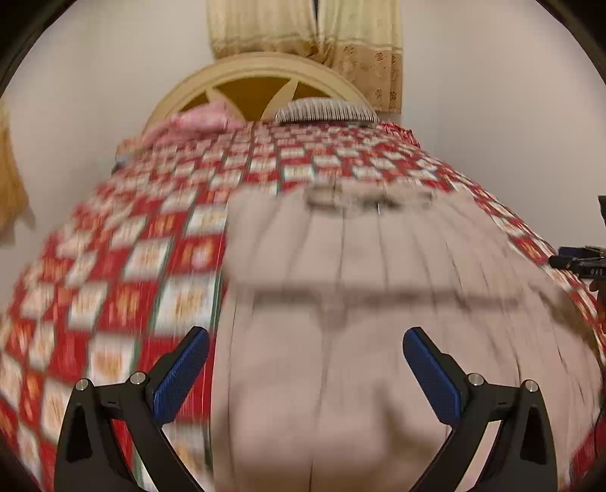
[request] How far is the pink folded cloth at 197,123 away from the red patchwork bedspread at 133,265 in cm?
[reply] 105.0
[request] Tell me the distance between the cream headboard at 250,72 and the large beige puffer jacket at 379,303. (Unit: cm)
[reply] 166.6
[request] How far off is the red patchwork bedspread at 133,265 from whoever took this picture in cm?
[reply] 28.2
[request] Could you estimate how far the striped pillow at 326,112 is from the camera in cm?
[reply] 116.0
[request] For this image, determine the depth of the point at 455,92. (Unit: cm)
[reply] 117.8
[request] Work out how far the point at 122,253 is from the striped pillow at 326,112. (Unit: cm)
[reply] 128.3
